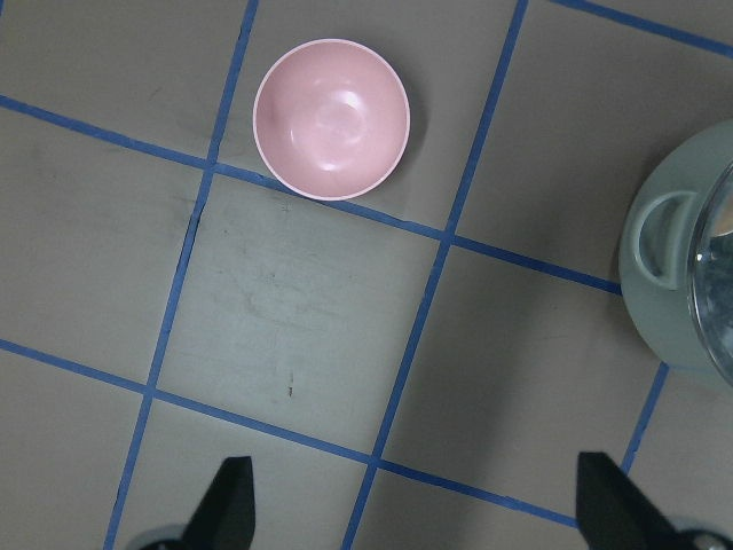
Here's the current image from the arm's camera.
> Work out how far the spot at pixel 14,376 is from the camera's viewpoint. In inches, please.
about 21.4 inches
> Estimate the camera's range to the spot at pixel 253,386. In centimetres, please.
about 53.3 centimetres
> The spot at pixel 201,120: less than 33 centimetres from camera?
no
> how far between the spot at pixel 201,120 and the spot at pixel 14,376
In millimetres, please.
about 326 millimetres
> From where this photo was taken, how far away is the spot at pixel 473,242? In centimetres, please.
about 50.9 centimetres
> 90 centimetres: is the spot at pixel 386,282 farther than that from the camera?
no
